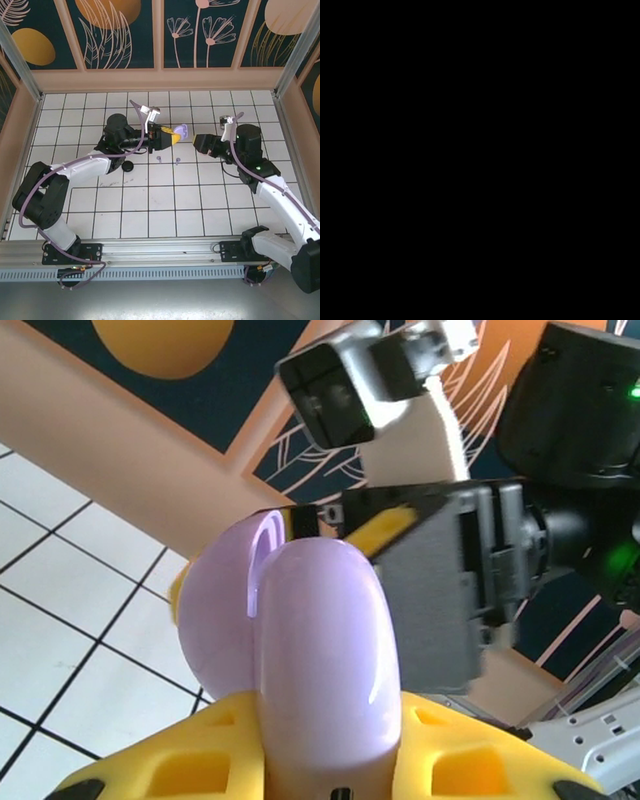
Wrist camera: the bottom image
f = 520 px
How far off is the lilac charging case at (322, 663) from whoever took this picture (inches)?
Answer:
around 2.7 in
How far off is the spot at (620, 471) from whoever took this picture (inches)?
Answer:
around 8.9 in
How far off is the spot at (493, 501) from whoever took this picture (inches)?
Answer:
around 6.8 in
